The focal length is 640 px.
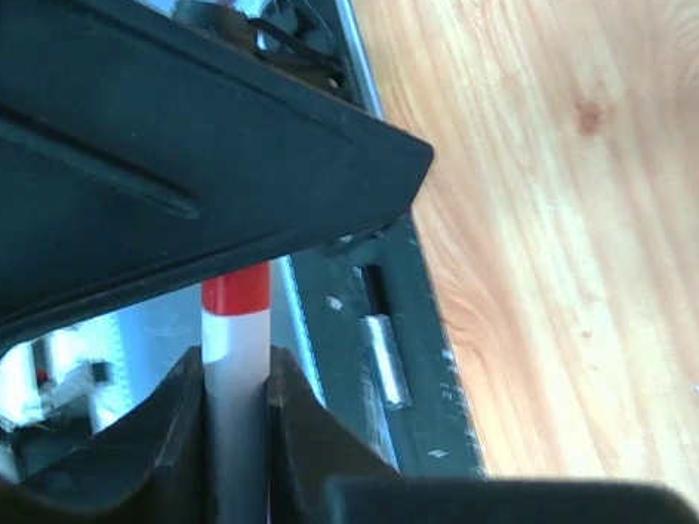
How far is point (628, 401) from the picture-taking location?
0.300m

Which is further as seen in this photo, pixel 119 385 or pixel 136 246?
pixel 119 385

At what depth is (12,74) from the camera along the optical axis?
0.297 ft

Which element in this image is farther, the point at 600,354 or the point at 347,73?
the point at 347,73

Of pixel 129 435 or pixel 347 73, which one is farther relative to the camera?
pixel 347 73

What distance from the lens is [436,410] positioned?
381 millimetres

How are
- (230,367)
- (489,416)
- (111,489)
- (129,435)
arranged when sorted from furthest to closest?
(489,416), (230,367), (129,435), (111,489)

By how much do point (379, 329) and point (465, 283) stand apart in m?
0.066

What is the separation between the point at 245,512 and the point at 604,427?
0.800 feet

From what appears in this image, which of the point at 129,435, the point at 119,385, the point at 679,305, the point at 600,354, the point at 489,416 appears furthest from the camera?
the point at 119,385

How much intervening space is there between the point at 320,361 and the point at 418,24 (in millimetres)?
228

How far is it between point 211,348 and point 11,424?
1.009m

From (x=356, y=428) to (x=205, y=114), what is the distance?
1.175 ft

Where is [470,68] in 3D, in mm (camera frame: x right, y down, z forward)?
(64, -105, 358)

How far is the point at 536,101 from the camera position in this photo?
32.9 cm

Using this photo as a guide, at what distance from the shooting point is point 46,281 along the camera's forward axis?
0.097 m

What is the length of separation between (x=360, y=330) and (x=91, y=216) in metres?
0.330

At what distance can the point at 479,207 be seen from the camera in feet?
1.167

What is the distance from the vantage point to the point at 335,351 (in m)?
0.438

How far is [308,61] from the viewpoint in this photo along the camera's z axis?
41.6 centimetres

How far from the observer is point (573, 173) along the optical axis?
0.316 meters

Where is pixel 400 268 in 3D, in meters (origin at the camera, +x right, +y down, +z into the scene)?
(0.030, 0.004, 0.398)

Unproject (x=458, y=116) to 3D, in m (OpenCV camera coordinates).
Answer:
(0.059, -0.080, 0.364)
